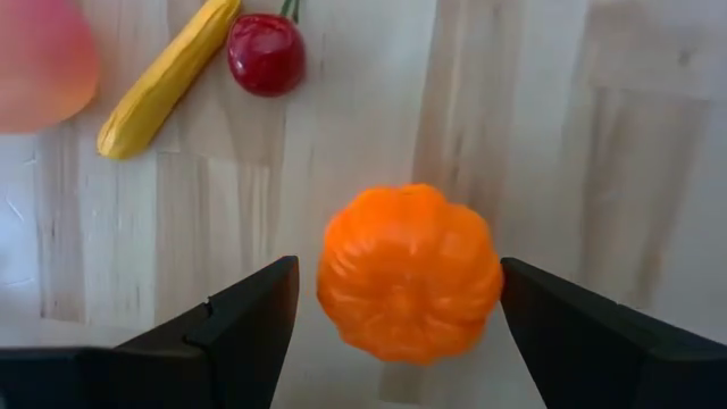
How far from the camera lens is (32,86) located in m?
0.095

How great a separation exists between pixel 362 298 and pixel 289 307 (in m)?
0.019

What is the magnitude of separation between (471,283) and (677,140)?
0.090 metres

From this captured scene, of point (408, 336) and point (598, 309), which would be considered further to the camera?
point (408, 336)

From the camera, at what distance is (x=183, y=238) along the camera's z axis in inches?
5.13

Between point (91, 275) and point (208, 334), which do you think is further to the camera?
point (91, 275)

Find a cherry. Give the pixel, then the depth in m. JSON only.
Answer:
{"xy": [264, 53], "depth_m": 0.099}

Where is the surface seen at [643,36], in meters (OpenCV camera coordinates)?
(0.086, -0.053, 0.112)

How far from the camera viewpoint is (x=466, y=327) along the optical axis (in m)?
0.093

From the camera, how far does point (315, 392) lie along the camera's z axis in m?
0.141

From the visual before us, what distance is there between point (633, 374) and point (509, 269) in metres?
0.042

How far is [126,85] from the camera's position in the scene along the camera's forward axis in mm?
120

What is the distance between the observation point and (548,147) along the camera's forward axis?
12.0cm

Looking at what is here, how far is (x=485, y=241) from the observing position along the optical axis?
94 mm

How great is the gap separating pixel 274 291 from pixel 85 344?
11.1 centimetres

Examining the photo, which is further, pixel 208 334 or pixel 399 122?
pixel 399 122

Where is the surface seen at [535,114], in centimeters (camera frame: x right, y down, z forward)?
(5.4, -3.0, 11.8)

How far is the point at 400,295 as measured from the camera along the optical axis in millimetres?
93
